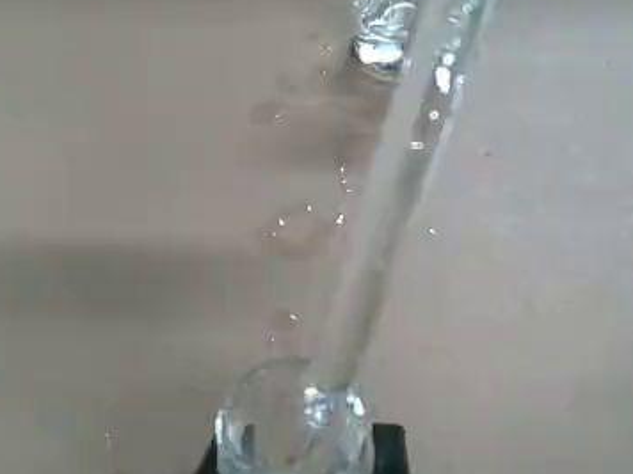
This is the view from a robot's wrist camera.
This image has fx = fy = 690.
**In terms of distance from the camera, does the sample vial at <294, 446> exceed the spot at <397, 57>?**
no

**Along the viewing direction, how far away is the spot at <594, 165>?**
34.0 centimeters

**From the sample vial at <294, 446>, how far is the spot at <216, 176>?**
23.5 centimeters

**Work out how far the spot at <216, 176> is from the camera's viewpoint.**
35.5 centimeters

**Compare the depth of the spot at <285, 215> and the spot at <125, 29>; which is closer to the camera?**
the spot at <285, 215>

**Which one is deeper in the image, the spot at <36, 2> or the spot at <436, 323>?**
the spot at <36, 2>

